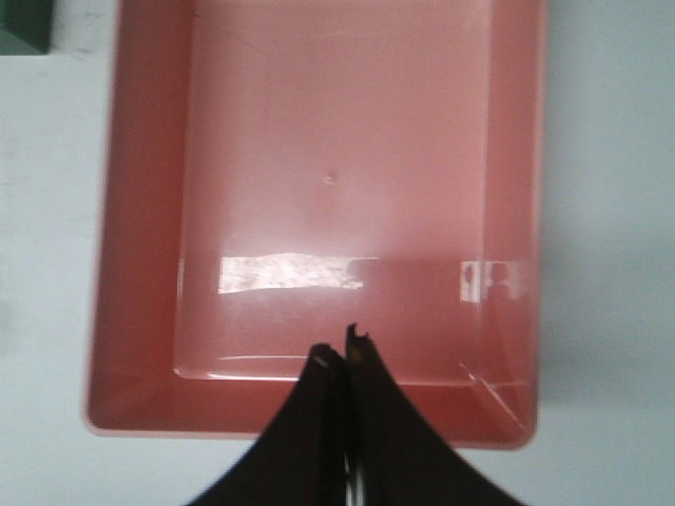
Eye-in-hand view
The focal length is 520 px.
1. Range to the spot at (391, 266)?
Measured from the camera, the spot at (391, 266) is 0.370m away.
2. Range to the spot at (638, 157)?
Measured from the camera, the spot at (638, 157) is 0.368m away.
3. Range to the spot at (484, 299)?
Measured from the camera, the spot at (484, 299) is 0.358m away.
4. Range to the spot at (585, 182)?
Measured from the camera, the spot at (585, 182) is 0.370m away.
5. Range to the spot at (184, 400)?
Measured from the camera, the spot at (184, 400) is 0.332m away.
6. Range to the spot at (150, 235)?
Measured from the camera, the spot at (150, 235) is 0.338m away.
